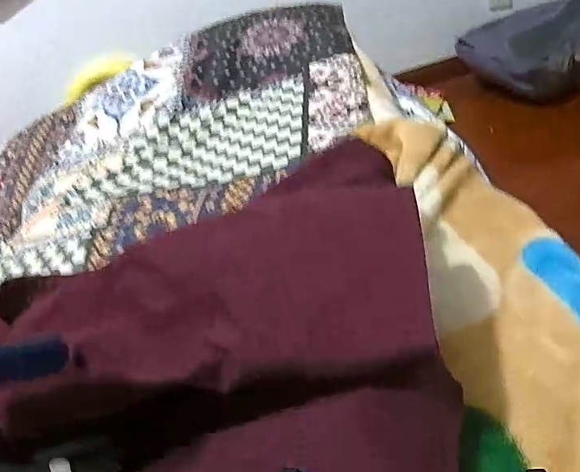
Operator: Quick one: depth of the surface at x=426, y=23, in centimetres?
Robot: That's 146.4 centimetres.
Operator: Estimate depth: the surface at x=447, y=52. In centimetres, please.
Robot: It's about 153.5 centimetres away.
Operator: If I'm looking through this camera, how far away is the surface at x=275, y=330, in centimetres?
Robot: Maybe 16.1 centimetres.
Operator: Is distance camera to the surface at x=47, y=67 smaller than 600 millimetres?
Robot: No.
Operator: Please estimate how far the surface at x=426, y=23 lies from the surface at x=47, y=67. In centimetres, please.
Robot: That's roughly 117.2 centimetres.
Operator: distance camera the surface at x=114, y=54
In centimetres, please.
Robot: Roughly 140.5 centimetres.
